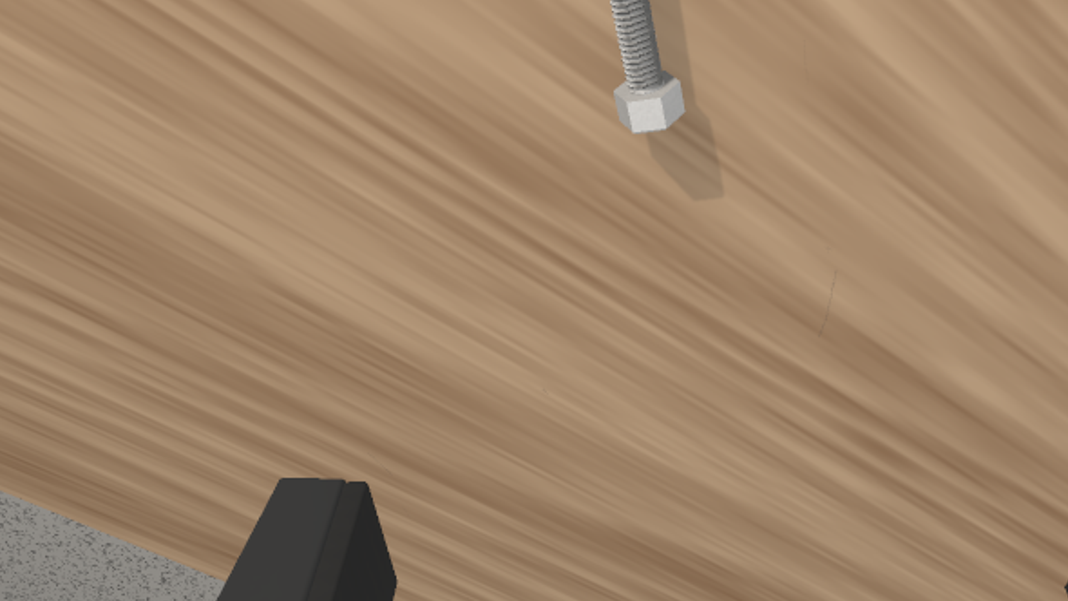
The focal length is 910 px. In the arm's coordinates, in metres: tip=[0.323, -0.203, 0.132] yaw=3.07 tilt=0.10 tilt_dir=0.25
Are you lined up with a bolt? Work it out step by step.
Bolt: at (643, 67)
Spot straight below the gripper: (750, 3)
Error right in the picture ~ -0.020 m
Error up in the picture ~ -0.009 m
Picture right, in the arm's axes = (cos(yaw), sin(yaw)) = (cos(3.07), sin(3.07)) = (-0.997, 0.072)
Picture up, in the arm's axes = (-sin(yaw), cos(yaw)) = (-0.072, -0.997)
Move = error right * picture right + error up * picture up = -0.020 * (-0.997, 0.072) + (-0.009) * (-0.072, -0.997) = (0.021, 0.008) m
Goal = tip + move = (0.323, -0.203) + (0.021, 0.008) = (0.344, -0.195) m
Distance to move = sqrt(0.021**2 + 0.008**2) = 0.022 m
Lined up (within 0.02 m)? 0.022 >= 0.02, so no
